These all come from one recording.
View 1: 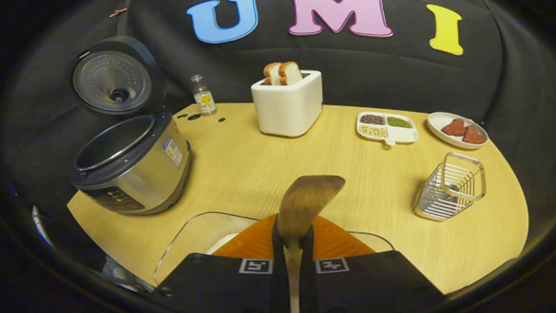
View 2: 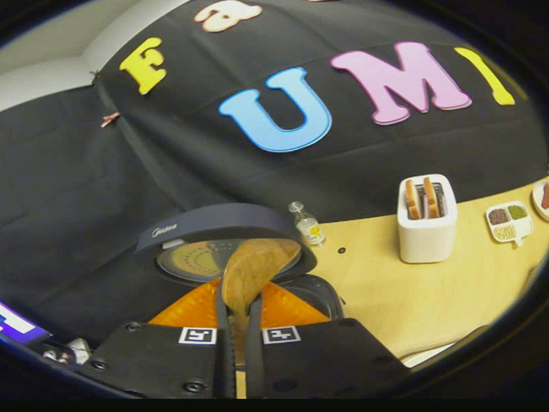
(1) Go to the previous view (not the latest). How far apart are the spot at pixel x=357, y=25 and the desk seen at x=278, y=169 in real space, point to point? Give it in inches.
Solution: 22.8 in.
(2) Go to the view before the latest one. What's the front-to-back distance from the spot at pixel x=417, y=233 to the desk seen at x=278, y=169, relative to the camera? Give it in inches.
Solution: 6.8 in.
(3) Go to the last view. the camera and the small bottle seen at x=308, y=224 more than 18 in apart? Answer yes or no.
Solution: Yes.
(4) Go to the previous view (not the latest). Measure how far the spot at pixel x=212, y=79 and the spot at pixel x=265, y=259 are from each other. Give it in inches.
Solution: 34.2 in.
